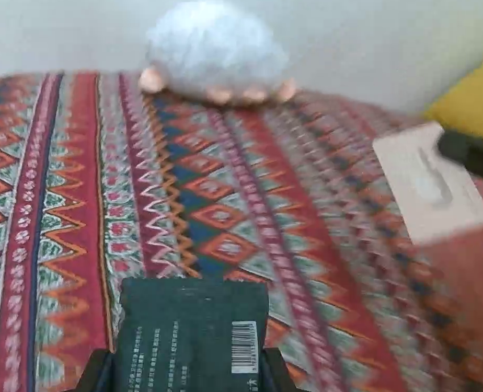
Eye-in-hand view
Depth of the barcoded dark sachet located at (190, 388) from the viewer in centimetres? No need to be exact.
8 centimeters.
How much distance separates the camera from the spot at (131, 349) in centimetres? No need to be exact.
9 centimeters.
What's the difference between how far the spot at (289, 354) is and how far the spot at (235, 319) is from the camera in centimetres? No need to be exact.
10 centimeters.
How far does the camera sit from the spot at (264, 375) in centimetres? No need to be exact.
9 centimeters.
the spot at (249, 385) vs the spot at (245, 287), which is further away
The spot at (245, 287).
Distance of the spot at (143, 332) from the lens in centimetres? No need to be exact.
10 centimeters.
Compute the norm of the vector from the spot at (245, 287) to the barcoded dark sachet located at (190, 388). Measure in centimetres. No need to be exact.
4 centimeters.
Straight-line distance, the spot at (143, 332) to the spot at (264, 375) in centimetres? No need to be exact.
4 centimeters.
